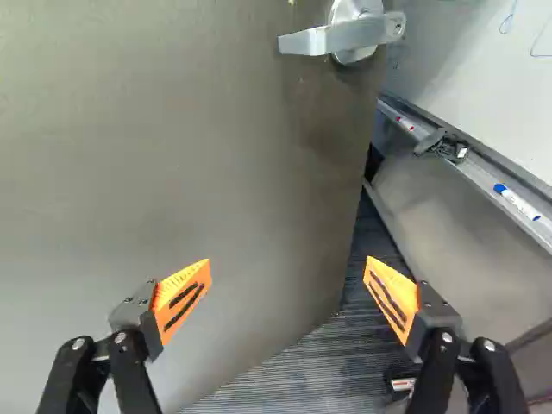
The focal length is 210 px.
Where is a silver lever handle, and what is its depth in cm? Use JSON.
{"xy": [341, 39], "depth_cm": 21.1}
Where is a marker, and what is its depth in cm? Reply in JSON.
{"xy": [518, 203], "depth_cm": 45.3}
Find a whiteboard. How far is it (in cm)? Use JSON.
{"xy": [474, 75], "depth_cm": 56.7}
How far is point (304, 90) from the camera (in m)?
0.299
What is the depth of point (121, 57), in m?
0.198
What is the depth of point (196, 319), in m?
0.495
